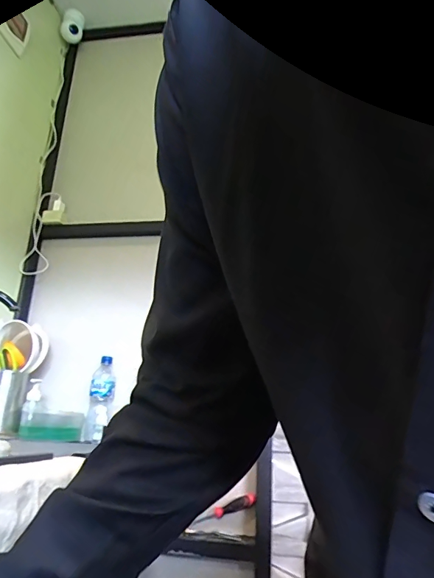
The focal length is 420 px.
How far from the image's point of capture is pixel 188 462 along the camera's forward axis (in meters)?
0.296

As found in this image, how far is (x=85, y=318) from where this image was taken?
1.347 meters

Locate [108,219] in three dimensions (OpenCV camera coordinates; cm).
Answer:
(-39.2, -25.4, 151.6)

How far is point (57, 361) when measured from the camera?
1245 mm

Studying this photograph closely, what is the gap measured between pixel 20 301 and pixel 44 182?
1.377ft

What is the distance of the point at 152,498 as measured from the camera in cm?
29.3

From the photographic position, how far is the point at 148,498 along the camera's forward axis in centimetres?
29.3

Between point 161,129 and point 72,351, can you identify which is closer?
point 161,129

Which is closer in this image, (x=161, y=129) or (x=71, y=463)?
(x=161, y=129)

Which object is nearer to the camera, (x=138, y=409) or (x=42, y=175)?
(x=138, y=409)

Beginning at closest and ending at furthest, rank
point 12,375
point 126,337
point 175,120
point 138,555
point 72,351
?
point 175,120 → point 138,555 → point 12,375 → point 72,351 → point 126,337

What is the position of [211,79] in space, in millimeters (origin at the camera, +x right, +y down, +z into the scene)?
(-3, -117, 233)

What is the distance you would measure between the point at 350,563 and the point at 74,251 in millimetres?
1309

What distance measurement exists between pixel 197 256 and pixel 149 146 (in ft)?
4.998

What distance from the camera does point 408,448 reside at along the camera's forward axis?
0.161 metres

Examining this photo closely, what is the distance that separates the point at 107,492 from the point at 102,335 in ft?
3.772

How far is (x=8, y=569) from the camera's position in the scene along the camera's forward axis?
0.299m

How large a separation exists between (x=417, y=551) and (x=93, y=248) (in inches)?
54.06

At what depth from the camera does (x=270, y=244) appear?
0.211m

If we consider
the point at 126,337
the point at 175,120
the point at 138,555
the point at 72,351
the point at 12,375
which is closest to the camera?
the point at 175,120

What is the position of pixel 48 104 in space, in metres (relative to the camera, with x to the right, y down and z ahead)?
(-0.563, -0.615, 1.400)

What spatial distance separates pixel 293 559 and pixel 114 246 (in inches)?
64.01

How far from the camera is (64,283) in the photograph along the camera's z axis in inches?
51.69
